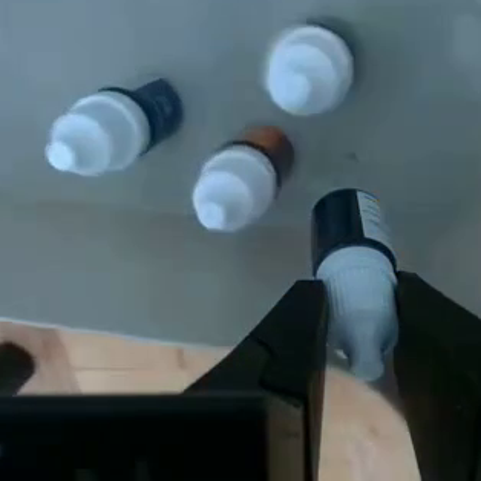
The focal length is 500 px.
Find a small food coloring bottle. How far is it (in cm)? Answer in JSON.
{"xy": [351, 225], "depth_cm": 11.2}
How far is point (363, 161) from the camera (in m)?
0.146
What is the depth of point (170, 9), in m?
0.135
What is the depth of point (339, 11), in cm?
13.0
